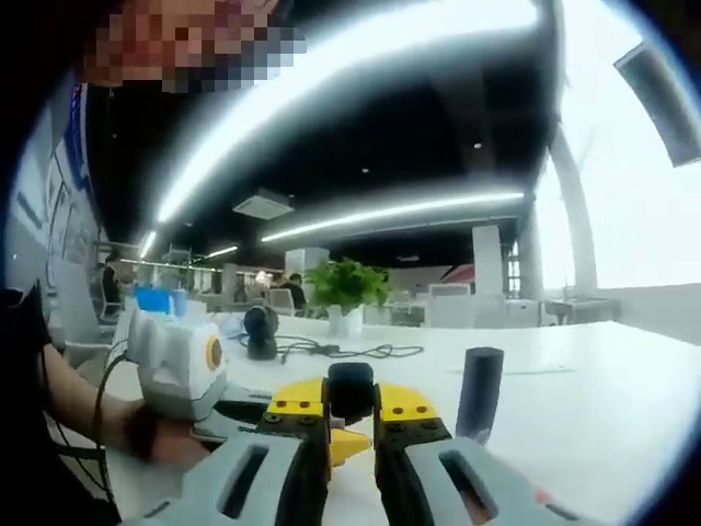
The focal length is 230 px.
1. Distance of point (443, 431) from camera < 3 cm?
no
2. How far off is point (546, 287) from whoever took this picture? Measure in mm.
about 2789 mm
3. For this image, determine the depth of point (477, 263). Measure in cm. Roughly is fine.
about 468 cm
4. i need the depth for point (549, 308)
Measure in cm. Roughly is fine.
about 172 cm
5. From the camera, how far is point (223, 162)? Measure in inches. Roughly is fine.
about 99 in
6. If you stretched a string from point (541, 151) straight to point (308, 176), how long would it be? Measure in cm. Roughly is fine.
about 333 cm
